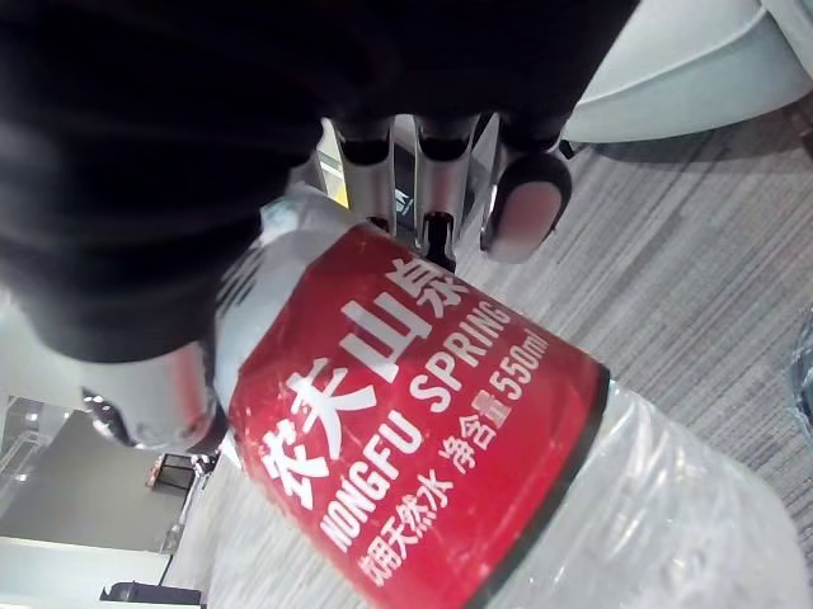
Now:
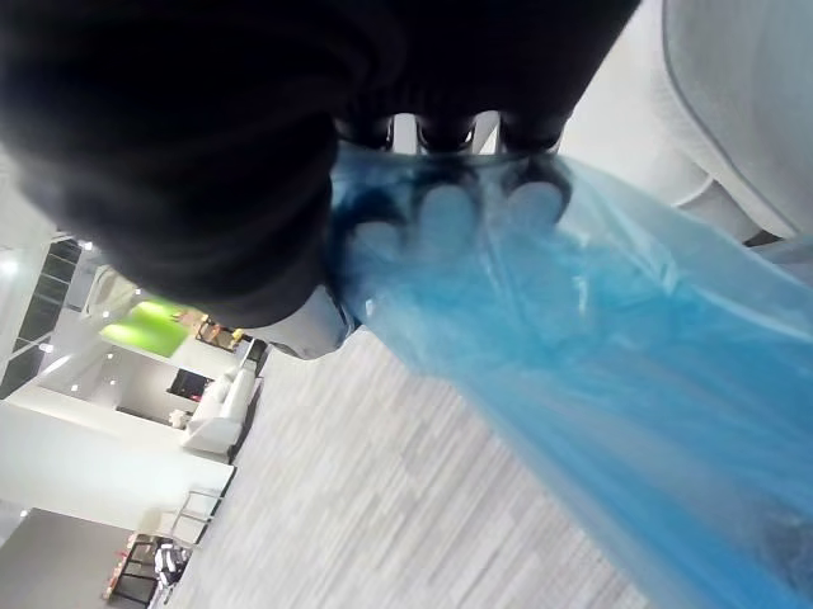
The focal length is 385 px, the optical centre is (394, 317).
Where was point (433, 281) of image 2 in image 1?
moved
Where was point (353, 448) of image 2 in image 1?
hidden
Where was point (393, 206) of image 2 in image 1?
moved
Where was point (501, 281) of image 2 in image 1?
moved
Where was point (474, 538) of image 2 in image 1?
hidden
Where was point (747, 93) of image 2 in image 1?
out of view
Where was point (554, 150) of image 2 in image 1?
on the gripper
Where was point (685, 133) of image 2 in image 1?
out of view
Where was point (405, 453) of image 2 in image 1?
hidden
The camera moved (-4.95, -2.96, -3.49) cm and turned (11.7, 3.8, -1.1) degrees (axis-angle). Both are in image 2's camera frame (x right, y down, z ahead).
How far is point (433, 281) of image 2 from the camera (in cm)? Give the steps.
Match in image 1: it moved, so can't triangulate
Estimated depth ≈ 10.3 cm
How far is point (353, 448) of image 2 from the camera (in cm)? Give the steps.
Match in image 1: hidden, so can't triangulate
Estimated depth ≈ 185.4 cm
